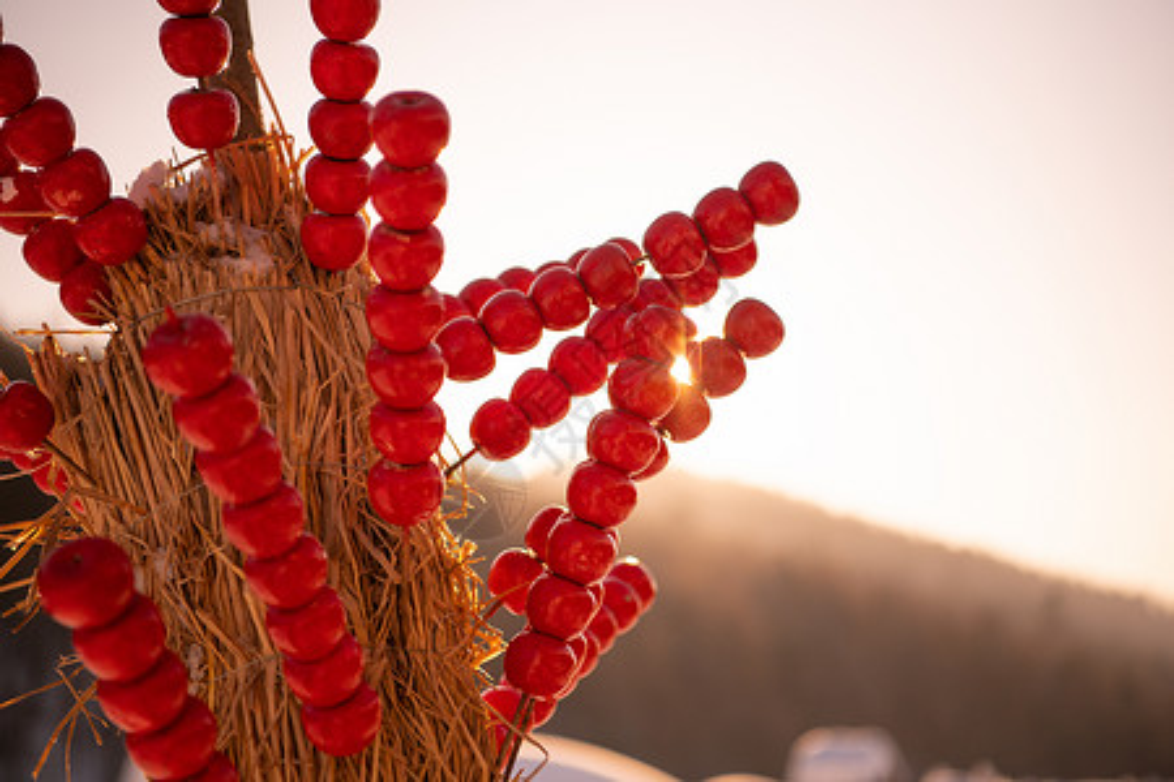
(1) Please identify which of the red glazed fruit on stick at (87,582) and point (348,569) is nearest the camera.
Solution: The red glazed fruit on stick at (87,582) is in front.
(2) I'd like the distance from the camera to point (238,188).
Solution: I'd estimate 720 mm.
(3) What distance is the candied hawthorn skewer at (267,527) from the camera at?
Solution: Roughly 608 mm.
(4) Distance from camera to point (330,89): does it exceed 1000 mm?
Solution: No
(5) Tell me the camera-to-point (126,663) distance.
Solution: Around 568 mm.
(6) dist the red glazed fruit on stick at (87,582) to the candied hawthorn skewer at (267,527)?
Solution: ~77 mm
